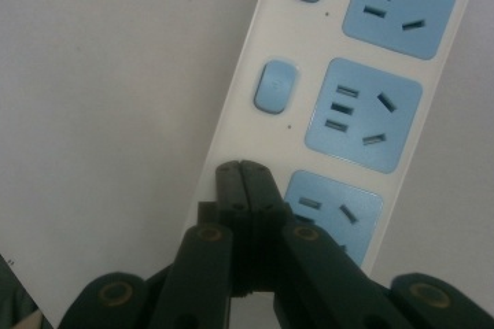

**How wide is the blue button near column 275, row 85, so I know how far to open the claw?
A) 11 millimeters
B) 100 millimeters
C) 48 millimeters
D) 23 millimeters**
A

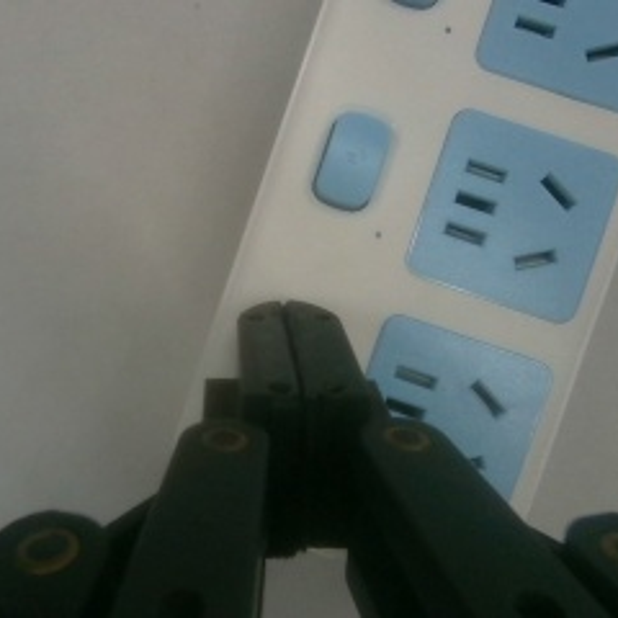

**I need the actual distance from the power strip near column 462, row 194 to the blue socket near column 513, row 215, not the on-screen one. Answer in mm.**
11 millimeters

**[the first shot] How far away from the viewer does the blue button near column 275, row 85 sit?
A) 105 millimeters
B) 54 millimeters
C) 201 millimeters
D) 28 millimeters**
A

